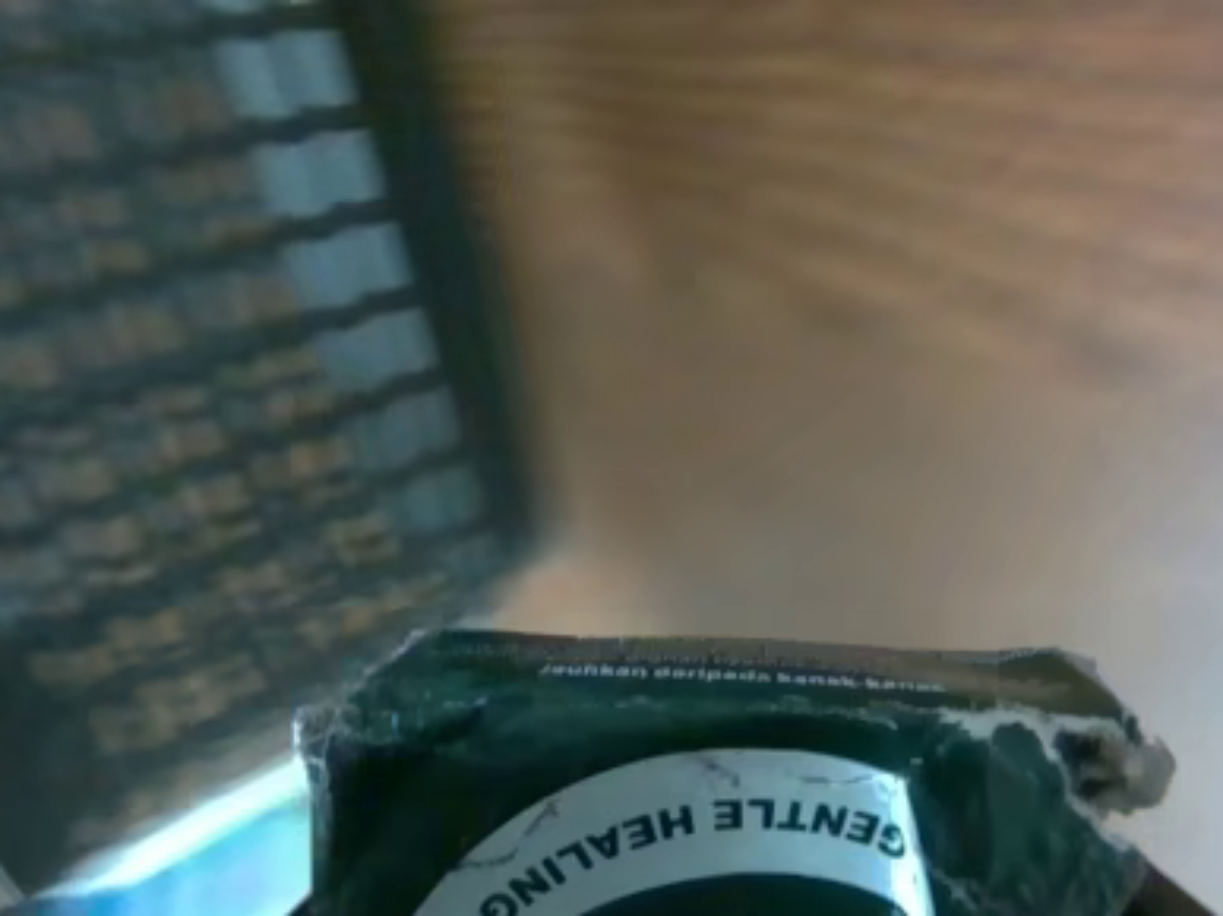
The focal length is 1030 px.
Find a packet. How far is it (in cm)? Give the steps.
Location: (728, 882)
Opposite edges: (314, 884), (1136, 884)
Span in the image = 1136 - 314 = 822 px
Real span ≈ 5.9 cm
Depth = focal length × real span / span in the image = 1030 × 5.9 / 822 = 7.4 cm
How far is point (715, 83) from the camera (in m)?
0.283
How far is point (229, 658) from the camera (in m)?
0.419
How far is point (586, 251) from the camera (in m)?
0.384
